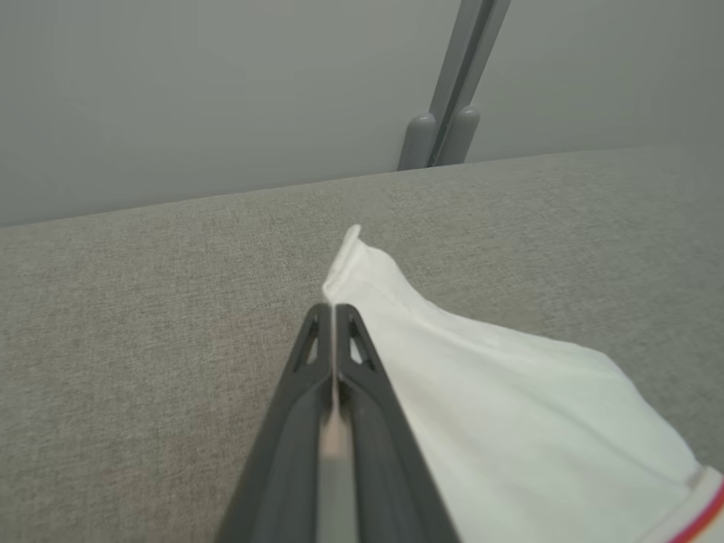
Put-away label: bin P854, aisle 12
- Does the spot at column 141, row 338 lie beyond 10 inches of the camera?
- No.
- What is the distance between the camera and the spot at column 5, row 393? Roughly is fine.
- 4 inches.
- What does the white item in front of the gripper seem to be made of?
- Soft fabric
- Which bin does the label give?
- The label gives bin P854.
- Which is further off, the spot at column 559, row 239 or the point seen at column 508, row 393?
- The spot at column 559, row 239.
- From the point seen at column 508, row 393, how far is the spot at column 5, row 393? Roughly is fine.
- 7 inches.
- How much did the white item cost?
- I can't tell what it cost from the photo.
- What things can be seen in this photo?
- There is a white cloth-like item with a red stripe near its edge, a dark gripper, a grey textured surface, and grey panels behind it.
